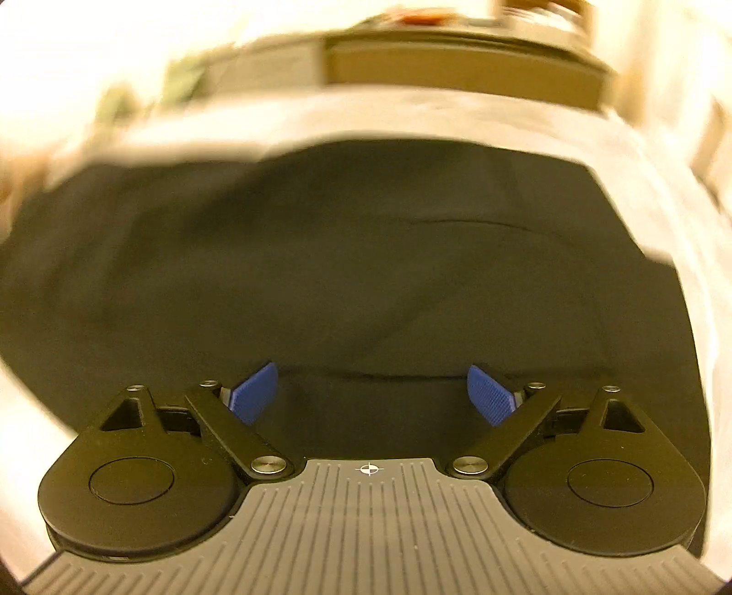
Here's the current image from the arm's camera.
| 3D distance between the spot at (513, 136) and the spot at (179, 91) | 1.848m |
| the spot at (419, 51) rearward offset from the spot at (513, 136) | 0.751m |
| camera range to the spot at (179, 91) | 1.374m |
| camera-to-spot at (260, 42) distance | 1.079m |
| viewer distance to the spot at (104, 118) | 1.526m |
| the spot at (365, 23) camera depth | 1.067m |
